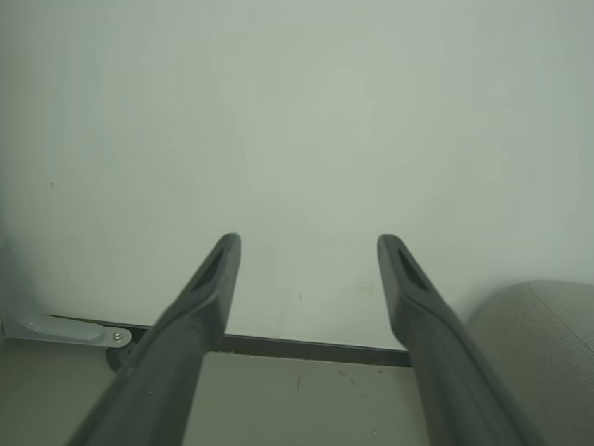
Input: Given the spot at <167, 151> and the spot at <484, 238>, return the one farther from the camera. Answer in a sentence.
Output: The spot at <484, 238> is the farther one.
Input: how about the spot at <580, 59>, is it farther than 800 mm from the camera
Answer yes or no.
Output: no
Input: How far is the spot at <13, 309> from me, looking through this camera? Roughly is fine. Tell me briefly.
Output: 556 mm or so.
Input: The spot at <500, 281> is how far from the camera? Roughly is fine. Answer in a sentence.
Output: That's 702 mm.
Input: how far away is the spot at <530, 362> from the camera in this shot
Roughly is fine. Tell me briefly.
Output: 548 mm from the camera.
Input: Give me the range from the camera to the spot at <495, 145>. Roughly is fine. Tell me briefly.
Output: Roughly 566 mm.
